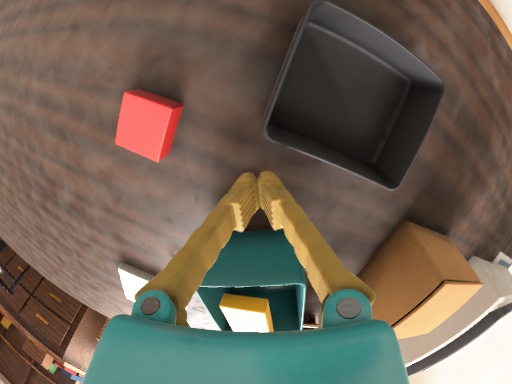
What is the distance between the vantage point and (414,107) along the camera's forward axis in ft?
0.513

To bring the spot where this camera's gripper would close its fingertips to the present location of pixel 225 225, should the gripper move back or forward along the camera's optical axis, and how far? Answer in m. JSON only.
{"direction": "back", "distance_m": 0.047}

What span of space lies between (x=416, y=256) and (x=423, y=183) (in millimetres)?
101

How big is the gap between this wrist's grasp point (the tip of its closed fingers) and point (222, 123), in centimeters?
8.3

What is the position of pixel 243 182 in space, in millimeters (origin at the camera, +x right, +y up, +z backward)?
(-9, 7, -157)

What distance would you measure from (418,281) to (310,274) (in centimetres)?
20.3

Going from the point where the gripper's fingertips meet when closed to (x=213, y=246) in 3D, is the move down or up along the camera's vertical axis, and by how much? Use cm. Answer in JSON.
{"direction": "down", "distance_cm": 3.4}

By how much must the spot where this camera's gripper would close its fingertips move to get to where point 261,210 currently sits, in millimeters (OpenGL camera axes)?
(4, -26, -79)

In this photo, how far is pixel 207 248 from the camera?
0.110 meters

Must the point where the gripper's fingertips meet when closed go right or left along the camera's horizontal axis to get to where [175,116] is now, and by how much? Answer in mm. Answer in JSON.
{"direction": "left", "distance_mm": 83}

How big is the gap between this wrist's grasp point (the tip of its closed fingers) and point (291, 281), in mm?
97

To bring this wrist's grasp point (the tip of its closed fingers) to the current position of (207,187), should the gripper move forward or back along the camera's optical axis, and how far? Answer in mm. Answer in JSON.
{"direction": "forward", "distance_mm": 67}

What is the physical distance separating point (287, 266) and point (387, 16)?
29.4 cm

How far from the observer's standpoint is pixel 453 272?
0.537 ft

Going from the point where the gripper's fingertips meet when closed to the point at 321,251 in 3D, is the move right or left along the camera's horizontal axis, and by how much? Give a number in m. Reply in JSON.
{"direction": "right", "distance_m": 0.028}

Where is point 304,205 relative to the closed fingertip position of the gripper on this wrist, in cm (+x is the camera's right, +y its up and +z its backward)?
(5.7, -1.9, -7.3)

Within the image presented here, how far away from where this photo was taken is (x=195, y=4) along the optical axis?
14.2 centimetres

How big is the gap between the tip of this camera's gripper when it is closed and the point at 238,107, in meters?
0.087

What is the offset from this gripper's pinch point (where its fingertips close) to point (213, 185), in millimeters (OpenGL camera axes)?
(-53, 5, -65)

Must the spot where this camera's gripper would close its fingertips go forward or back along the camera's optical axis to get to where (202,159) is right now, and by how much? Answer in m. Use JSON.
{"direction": "forward", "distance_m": 0.050}
